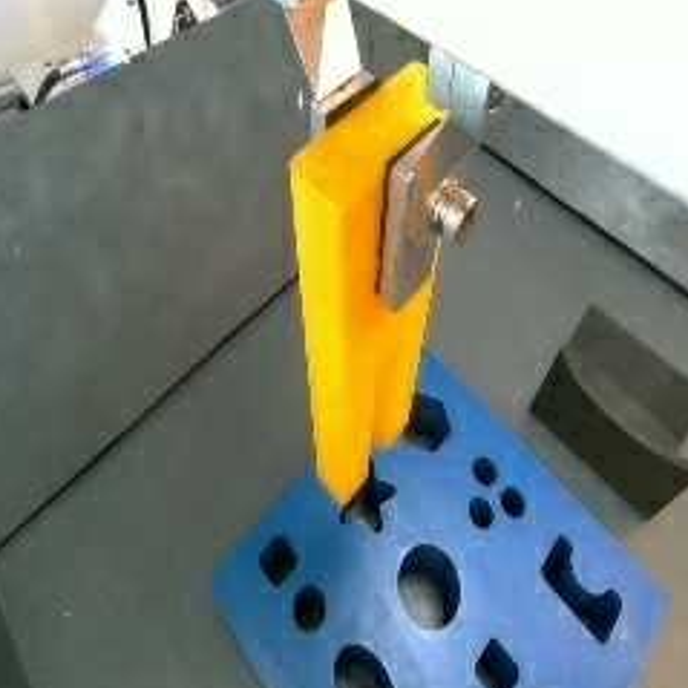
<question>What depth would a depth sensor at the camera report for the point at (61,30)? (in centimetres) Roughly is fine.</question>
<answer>64 centimetres</answer>
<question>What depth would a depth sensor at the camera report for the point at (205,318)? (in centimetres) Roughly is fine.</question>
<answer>44 centimetres</answer>
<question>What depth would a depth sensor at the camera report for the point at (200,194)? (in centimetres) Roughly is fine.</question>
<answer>43 centimetres</answer>
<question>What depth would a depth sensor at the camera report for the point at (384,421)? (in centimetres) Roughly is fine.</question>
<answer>23 centimetres</answer>
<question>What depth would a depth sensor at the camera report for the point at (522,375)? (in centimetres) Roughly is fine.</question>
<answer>45 centimetres</answer>
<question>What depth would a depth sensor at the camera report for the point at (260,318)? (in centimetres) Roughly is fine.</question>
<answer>47 centimetres</answer>
